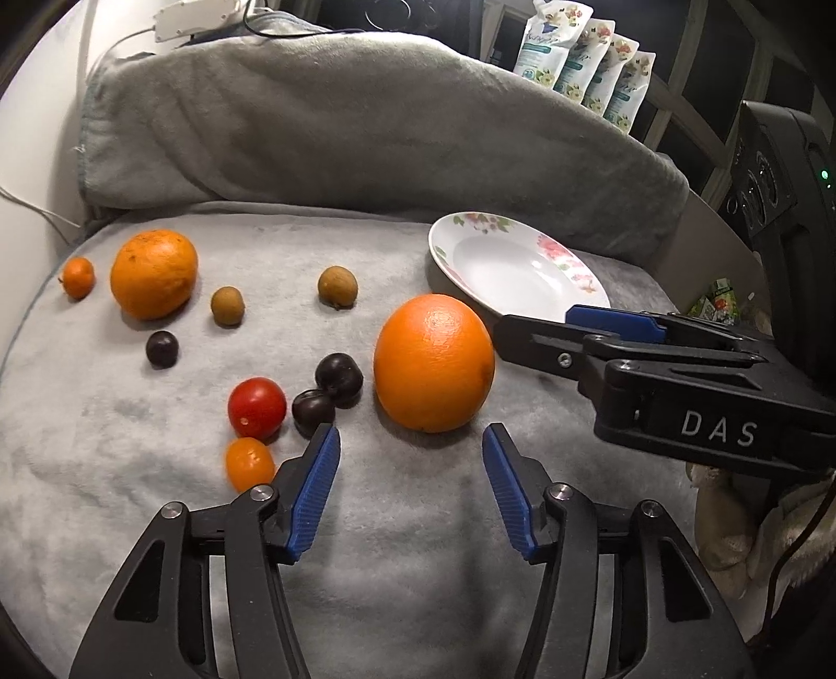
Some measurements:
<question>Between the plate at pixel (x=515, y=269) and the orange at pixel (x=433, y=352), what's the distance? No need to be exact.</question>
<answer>200 millimetres</answer>
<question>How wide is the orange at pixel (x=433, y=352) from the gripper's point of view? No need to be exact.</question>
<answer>59 millimetres</answer>
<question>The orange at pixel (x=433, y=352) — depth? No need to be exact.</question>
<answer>141 millimetres</answer>
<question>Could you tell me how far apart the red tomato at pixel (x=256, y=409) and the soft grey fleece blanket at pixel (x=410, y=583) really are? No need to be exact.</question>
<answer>106 millimetres</answer>
